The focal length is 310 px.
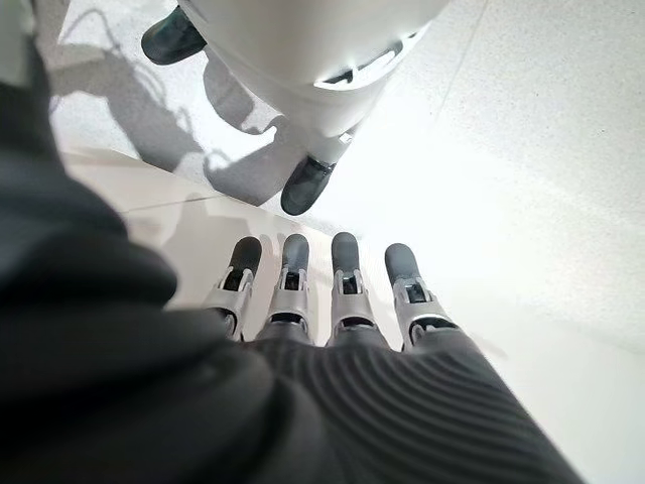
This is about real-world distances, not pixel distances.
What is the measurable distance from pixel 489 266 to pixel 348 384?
2.063ft

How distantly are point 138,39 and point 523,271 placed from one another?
0.778 meters

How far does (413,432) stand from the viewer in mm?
62

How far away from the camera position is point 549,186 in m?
0.574

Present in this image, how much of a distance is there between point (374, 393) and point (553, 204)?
2.211ft

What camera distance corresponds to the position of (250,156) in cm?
55.3

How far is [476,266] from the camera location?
59.8 cm

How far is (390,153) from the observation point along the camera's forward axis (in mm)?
568

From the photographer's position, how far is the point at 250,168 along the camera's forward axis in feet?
1.824

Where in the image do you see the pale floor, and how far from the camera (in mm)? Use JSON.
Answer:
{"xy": [524, 171], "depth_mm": 572}

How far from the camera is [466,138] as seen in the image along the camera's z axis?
565 mm

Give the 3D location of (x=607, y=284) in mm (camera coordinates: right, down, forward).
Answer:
(557, 110, 590)

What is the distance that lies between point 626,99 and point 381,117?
1.363 feet

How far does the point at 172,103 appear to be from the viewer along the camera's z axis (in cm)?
53.6

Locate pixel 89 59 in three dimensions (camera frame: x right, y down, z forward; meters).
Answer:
(-0.340, -0.265, 0.525)
